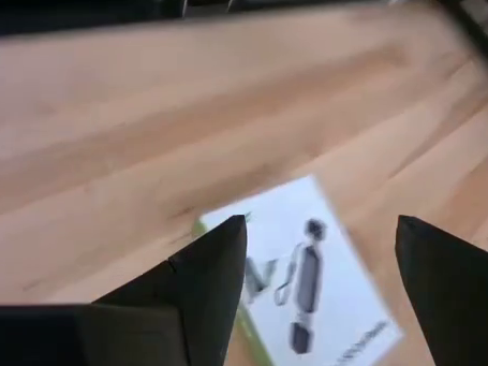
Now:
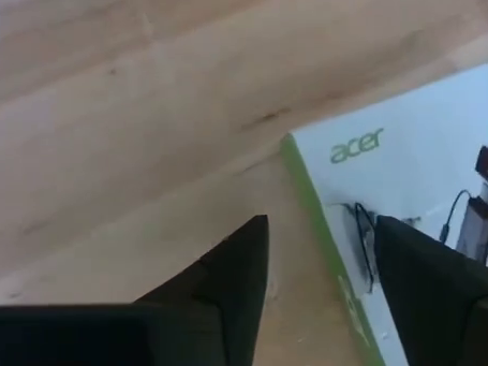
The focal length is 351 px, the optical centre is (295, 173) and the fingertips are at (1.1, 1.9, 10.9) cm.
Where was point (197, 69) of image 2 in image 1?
[140, 186]
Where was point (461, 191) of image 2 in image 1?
[300, 243]
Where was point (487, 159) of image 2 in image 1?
[313, 225]
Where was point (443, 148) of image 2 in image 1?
[287, 221]
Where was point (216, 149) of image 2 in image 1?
[151, 231]
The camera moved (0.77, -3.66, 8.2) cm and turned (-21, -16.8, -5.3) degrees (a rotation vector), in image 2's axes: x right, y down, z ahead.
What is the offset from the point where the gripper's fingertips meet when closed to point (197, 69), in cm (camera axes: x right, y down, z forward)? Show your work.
In image 1: (140, 186)
Lens distortion: small
With the camera's turn undone = (140, 186) rotated by (21, 16.8, 5.3) degrees = (253, 47)
Parallax in x = 253 - 197 = 56 px
Pixels from centre = 253 - 295 = -42 px
Depth = (focal length * move right - pixels from centre * move ahead) / parallax = (351 * 0.77 - (-42) * 8.2) / 56 = (270.27 - (-344.4)) / 56 = 614.67 / 56 = 11.0 cm
Right of the camera = (x - centre x) * depth / focal length = (197 - 295) * 11.0 / 351 = -3.1 cm
Down from the camera = (y - centre y) * depth / focal length = (69 - 173) * 11.0 / 351 = -3.3 cm
Offset = (right, down, depth) - fingertips = (-3.1, -3.3, 11.0) - (1.1, 1.9, 10.9) = (-4.2, -5.2, 0.1) cm
Between the fingers? no
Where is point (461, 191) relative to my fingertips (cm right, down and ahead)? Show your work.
In image 1: (300, 243)
Lens distortion: small
With the camera's turn undone = (300, 243) rotated by (21, 16.8, 5.3) degrees = (406, 118)
Parallax in y = 118 - 191 = -73 px
Pixels from centre = 118 - 173 = -55 px
Depth = (focal length * move down - pixels from centre * move ahead) / parallax = (351 * (-3.66) - (-55) * 8.2) / (-73) = (-1284.66 - (-451)) / (-73) = -833.66 / (-73) = 11.4 cm
Right of the camera = (x - centre x) * depth / focal length = (461 - 295) * 11.4 / 351 = 5.4 cm
Down from the camera = (y - centre y) * depth / focal length = (191 - 173) * 11.4 / 351 = 0.6 cm
Offset = (right, down, depth) - fingertips = (5.4, 0.6, 11.4) - (1.1, 1.9, 10.9) = (4.3, -1.3, 0.5) cm
Between the fingers? maybe
